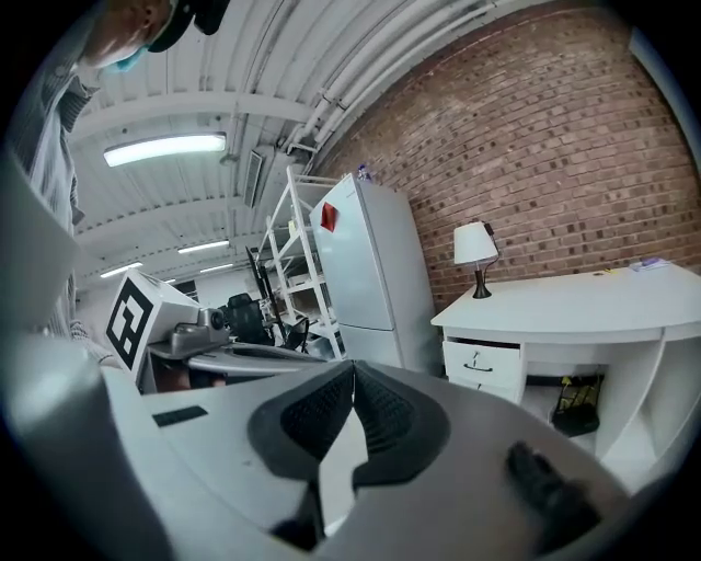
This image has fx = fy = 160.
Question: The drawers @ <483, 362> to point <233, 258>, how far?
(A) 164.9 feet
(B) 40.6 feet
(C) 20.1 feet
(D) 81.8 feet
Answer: C

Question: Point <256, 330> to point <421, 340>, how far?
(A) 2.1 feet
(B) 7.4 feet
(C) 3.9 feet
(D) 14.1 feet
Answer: B

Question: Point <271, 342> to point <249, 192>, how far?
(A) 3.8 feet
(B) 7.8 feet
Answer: B

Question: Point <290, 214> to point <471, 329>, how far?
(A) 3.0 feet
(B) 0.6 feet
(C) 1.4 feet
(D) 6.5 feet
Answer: D

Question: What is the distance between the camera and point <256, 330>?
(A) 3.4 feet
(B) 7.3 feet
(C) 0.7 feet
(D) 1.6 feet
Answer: B

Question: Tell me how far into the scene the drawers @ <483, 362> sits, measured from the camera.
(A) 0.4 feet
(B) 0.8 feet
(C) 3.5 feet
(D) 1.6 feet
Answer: D

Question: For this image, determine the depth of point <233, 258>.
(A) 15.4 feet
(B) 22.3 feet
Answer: A

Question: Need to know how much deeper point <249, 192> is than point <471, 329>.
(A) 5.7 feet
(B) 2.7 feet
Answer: A

